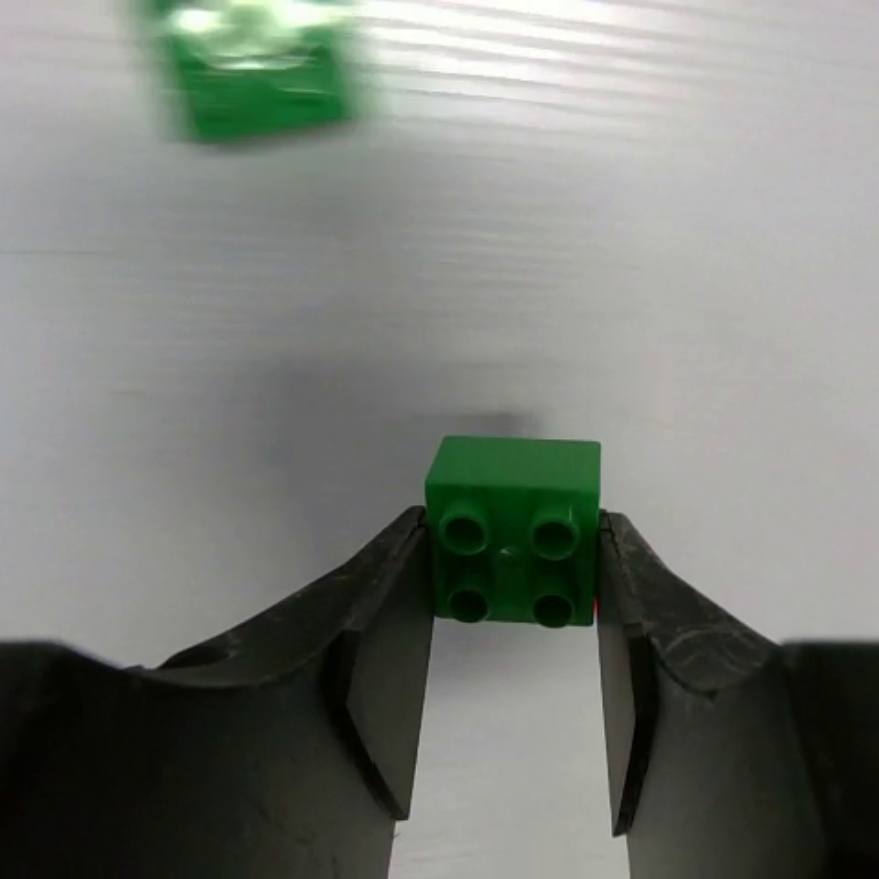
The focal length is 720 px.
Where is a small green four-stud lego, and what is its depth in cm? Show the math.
Location: (513, 531)
Edge pixels: (507, 621), (515, 438)
Span in the image = sqrt((515 - 507)**2 + (621 - 438)**2) = 183 px
Physical span ~ 3.6 cm
Depth = focal length * physical span / span in the image = 720 * 3.6 / 183 = 14.2 cm
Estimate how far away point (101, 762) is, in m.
0.04
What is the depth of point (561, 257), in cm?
15.5
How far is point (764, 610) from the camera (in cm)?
21.5
